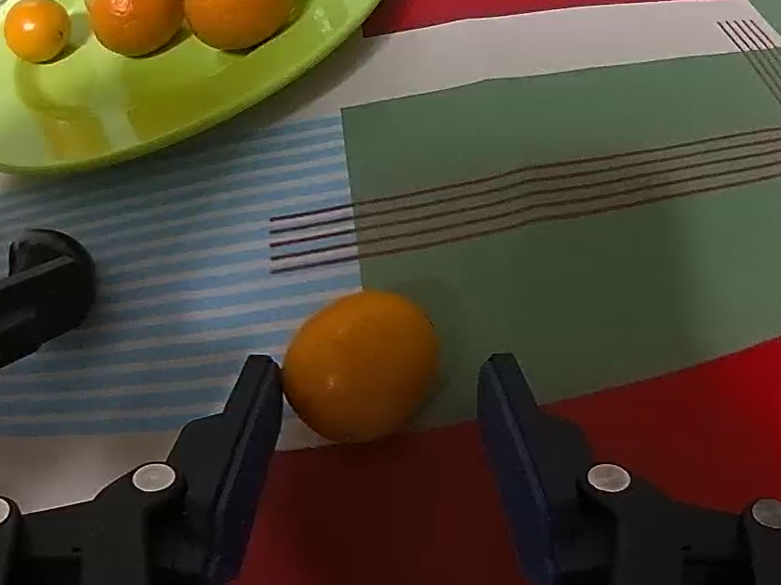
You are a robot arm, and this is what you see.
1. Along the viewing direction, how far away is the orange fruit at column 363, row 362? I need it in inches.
4.3 inches, roughly.
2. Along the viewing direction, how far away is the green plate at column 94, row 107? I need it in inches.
8.0 inches, roughly.
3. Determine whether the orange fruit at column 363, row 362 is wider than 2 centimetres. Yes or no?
Yes
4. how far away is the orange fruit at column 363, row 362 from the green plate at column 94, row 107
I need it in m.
It's about 0.159 metres.
